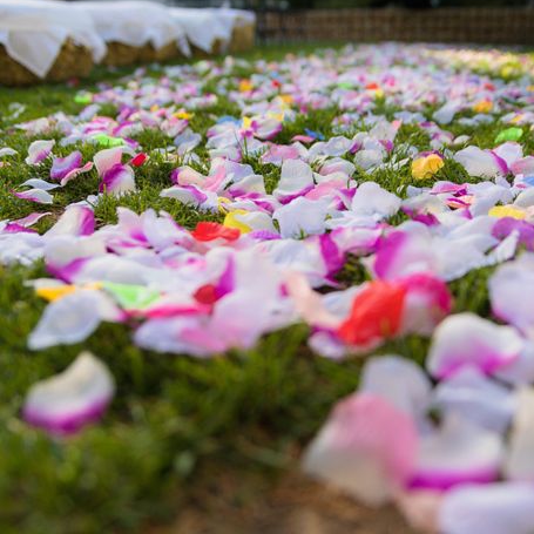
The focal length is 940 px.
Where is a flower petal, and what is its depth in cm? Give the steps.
Pixel: (71, 397)
Edge pixels: (29, 423), (109, 373)
Span in pixels = sqrt((109 - 29)^2 + (423 - 373)^2) = 94 px
Actual span ≈ 4.0 cm
Distance from the camera = focal length * actual span / span in pixels = 940 * 4.0 / 94 = 40.0 cm
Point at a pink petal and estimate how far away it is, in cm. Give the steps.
Pixel: (364, 448)
Edge pixels: (309, 473), (413, 426)
Span in pixels = sqrt((413 - 309)^2 + (473 - 426)^2) = 114 px
Actual span ≈ 4.6 cm
Distance from the camera = focal length * actual span / span in pixels = 940 * 4.6 / 114 = 37.9 cm
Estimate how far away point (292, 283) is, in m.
0.438
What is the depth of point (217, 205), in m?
0.537
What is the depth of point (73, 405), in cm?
39.7
